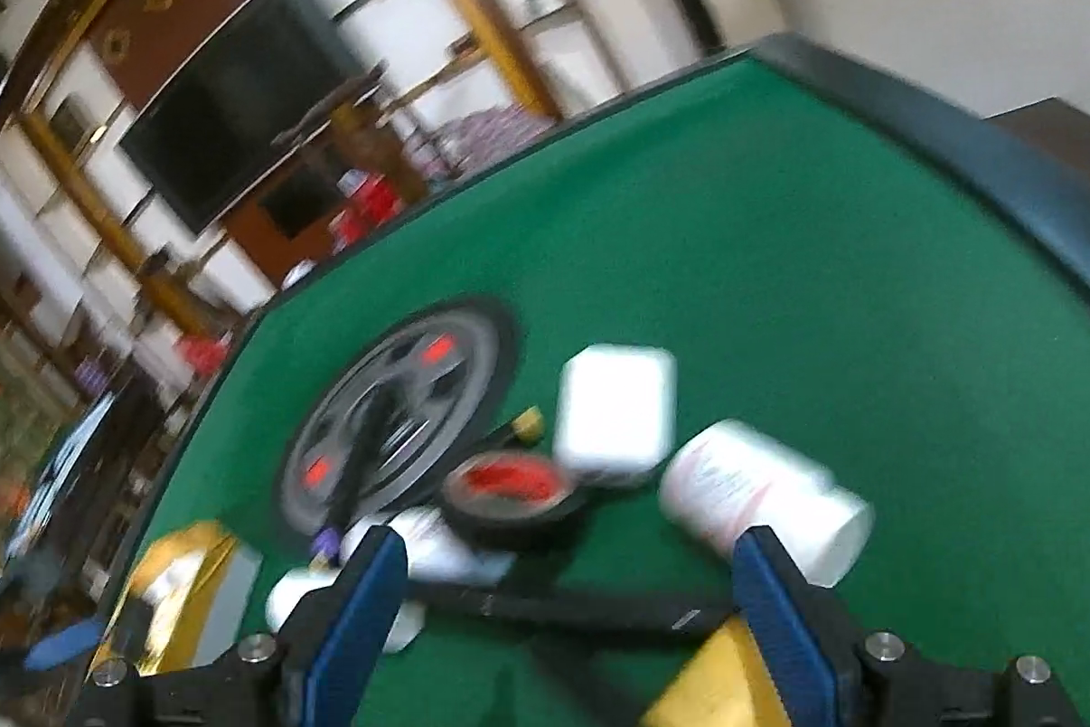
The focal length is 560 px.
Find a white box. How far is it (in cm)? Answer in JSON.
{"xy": [615, 410], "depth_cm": 20.5}
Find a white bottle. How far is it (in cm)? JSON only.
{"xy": [765, 498], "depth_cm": 15.1}
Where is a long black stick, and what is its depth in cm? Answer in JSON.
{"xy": [575, 602], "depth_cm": 17.1}
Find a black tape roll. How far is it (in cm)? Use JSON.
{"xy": [512, 489], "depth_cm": 20.1}
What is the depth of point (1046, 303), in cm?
16.7
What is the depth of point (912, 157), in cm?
27.6
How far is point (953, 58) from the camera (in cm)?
89.8
